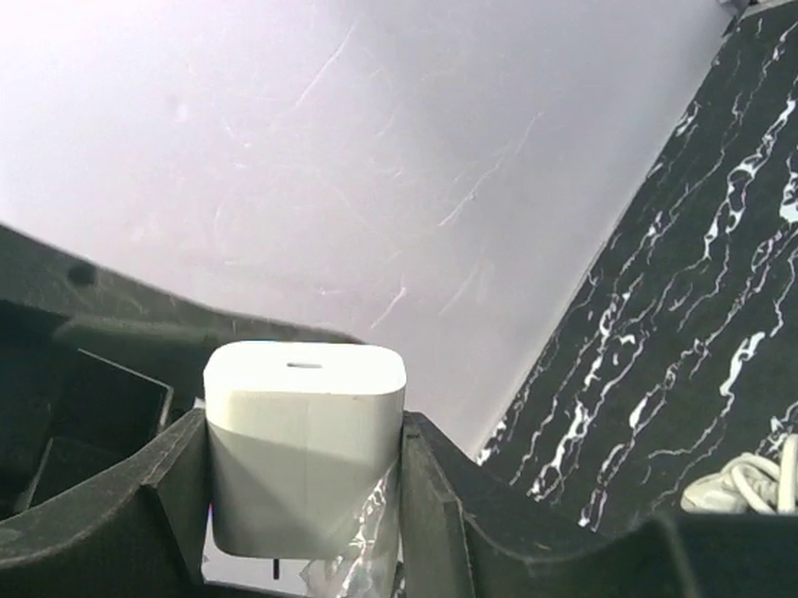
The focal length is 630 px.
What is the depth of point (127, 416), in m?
0.187
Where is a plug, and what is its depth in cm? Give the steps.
Pixel: (304, 434)
Edge pixels: (300, 557), (305, 342)
Apparent size = √((305 - 300)² + (557 - 342)²) = 215 px
Real size ≈ 4.8 cm
Depth = focal length × real size / apparent size = 630 × 4.8 / 215 = 14.1 cm
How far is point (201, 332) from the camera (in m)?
0.161
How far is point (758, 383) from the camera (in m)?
0.427
